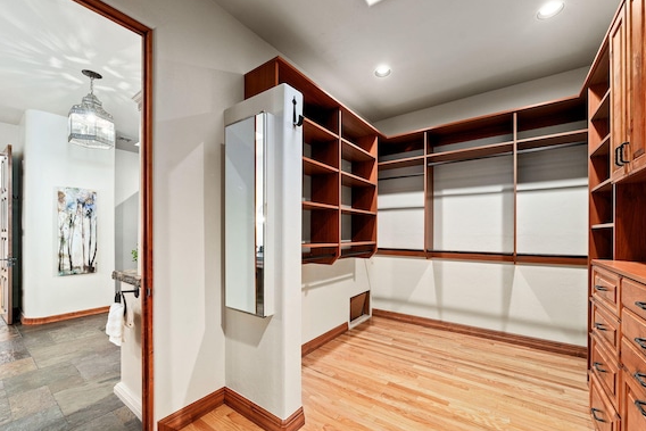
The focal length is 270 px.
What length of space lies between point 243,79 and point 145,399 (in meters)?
2.33

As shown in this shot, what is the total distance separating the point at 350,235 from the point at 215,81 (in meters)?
2.36

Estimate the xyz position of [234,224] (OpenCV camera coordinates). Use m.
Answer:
(-0.59, 0.06, 1.84)

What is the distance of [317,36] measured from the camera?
2378mm

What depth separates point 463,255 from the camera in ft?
10.6

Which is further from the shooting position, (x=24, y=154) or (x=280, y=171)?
(x=24, y=154)

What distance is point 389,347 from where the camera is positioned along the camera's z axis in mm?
2855

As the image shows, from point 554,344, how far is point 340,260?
94.1 inches

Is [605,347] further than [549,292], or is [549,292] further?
[549,292]

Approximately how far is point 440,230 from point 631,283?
7.71 ft

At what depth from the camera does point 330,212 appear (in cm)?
263

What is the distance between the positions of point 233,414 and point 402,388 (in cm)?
128

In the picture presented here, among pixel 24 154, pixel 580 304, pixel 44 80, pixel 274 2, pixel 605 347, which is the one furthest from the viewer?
pixel 24 154

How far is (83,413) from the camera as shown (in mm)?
1928

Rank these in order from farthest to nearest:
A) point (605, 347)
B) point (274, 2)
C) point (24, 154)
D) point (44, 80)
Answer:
point (24, 154), point (44, 80), point (274, 2), point (605, 347)

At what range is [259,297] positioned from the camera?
1666 mm

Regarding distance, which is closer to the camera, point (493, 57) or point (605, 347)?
point (605, 347)

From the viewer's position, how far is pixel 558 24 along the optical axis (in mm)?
2149

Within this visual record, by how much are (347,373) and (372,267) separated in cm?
174

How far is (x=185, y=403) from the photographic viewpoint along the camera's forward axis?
178 cm

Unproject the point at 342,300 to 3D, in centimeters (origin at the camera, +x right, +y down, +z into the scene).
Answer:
(25, 106, 330)

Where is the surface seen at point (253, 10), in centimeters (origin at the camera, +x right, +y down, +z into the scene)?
(-52, -155, 210)

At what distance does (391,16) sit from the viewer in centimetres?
212
